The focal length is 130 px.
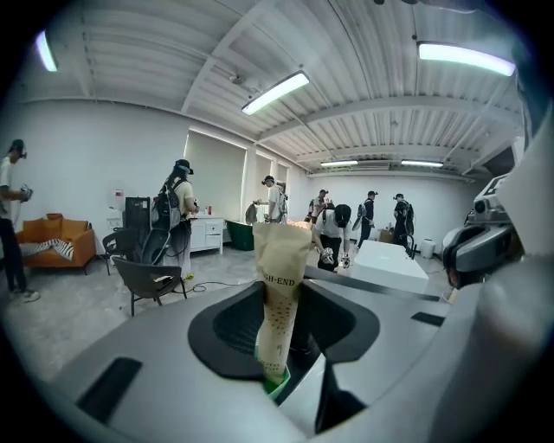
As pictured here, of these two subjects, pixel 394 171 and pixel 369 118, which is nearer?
pixel 369 118

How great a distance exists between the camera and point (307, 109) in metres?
1.965

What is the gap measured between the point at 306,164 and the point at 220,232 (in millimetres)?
3992

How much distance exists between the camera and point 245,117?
230.3cm

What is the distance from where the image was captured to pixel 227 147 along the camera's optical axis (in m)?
2.834

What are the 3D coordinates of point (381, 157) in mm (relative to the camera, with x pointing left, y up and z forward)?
(-3183, 1903, 3248)

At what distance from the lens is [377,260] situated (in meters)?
1.221

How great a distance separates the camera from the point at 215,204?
2.815 m

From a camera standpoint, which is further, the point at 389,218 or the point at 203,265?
the point at 389,218

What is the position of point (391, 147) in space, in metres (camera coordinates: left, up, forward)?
(-2.818, 1.791, 2.425)

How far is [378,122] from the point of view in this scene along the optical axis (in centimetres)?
183.8

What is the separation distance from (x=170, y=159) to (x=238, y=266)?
233.0 cm

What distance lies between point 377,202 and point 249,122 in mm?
4598

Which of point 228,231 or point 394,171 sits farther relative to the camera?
point 394,171

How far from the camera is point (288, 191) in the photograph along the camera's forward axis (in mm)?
4731

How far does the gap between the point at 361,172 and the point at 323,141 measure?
6.340 feet

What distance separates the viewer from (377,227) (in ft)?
12.843

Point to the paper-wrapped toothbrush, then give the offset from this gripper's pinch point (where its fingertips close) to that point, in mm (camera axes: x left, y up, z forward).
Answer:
[281, 298], offset (6, -3, -27)
